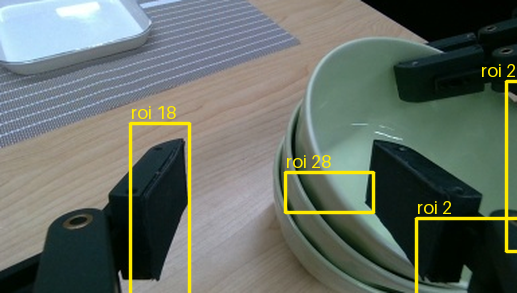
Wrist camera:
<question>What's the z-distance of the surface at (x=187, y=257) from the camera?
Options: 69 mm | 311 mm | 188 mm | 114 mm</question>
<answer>188 mm</answer>
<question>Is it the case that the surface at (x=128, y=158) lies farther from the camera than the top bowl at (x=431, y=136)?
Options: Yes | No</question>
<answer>Yes</answer>
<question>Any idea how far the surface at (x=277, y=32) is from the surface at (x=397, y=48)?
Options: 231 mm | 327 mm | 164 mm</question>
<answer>231 mm</answer>
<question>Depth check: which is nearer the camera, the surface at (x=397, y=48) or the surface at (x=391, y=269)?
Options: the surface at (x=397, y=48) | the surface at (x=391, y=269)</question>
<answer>the surface at (x=391, y=269)</answer>
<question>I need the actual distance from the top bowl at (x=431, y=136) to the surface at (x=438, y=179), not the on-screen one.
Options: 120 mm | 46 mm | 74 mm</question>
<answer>120 mm</answer>
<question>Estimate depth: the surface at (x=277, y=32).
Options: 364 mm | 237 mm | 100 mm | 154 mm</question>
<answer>364 mm</answer>
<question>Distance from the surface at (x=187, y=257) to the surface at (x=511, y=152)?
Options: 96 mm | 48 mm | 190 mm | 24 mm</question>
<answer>190 mm</answer>
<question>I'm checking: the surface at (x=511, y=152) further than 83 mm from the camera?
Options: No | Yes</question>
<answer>Yes</answer>
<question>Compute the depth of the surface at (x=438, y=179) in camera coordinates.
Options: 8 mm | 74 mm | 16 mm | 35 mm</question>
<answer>74 mm</answer>
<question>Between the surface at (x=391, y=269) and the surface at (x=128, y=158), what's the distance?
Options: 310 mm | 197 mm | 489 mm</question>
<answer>197 mm</answer>
